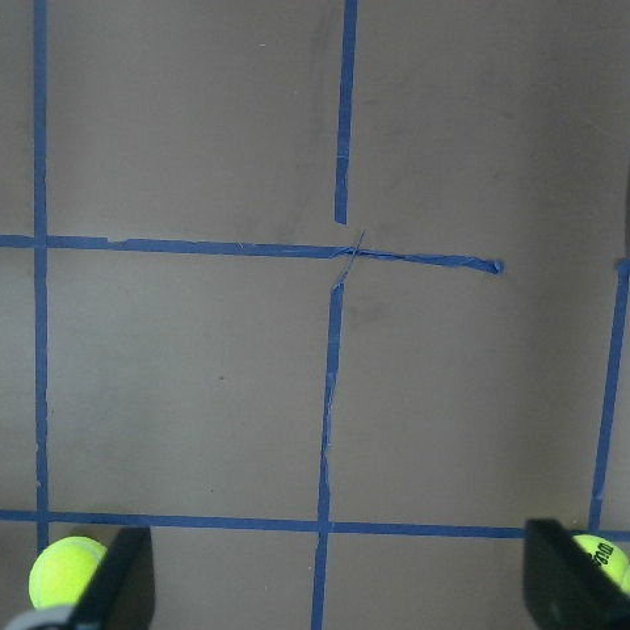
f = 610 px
finger-to-yellow-green tennis ball near 605,554 gap: 44cm
